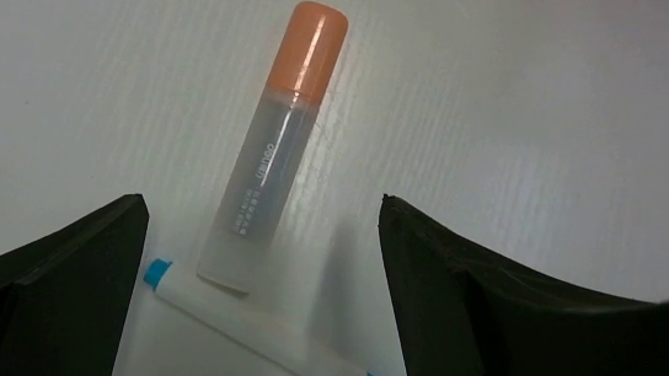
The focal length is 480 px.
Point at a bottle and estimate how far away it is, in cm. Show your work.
Position in the image: (241, 234)
Endpoints: (221, 285), (327, 6)
Size in pixels = sqrt((327 - 221)**2 + (285 - 6)**2) = 298 px
True size ~ 11.9 cm
Distance = focal length * true size / size in pixels = 480 * 11.9 / 298 = 19.2 cm
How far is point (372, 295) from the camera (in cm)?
19.1
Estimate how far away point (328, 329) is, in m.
0.188
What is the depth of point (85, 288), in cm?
10.7
